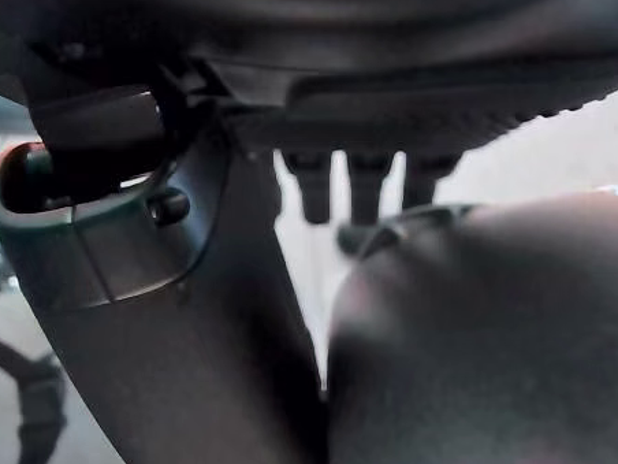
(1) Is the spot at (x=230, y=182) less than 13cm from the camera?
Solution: Yes.
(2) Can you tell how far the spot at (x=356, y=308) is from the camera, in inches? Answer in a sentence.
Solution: Along the camera's viewing axis, the spot at (x=356, y=308) is 3.6in out.
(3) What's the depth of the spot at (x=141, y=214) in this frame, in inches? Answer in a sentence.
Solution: The z-distance from the camera to the spot at (x=141, y=214) is 2.4in.
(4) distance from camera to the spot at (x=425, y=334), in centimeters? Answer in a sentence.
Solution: From the viewpoint of this photo, the spot at (x=425, y=334) is 7.4cm away.
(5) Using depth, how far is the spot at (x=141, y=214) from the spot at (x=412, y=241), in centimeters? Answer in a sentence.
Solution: distance from the spot at (x=141, y=214) to the spot at (x=412, y=241) is roughly 5.5cm
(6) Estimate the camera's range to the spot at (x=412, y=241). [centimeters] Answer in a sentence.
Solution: The distance between the lens and the spot at (x=412, y=241) is 9.0cm.
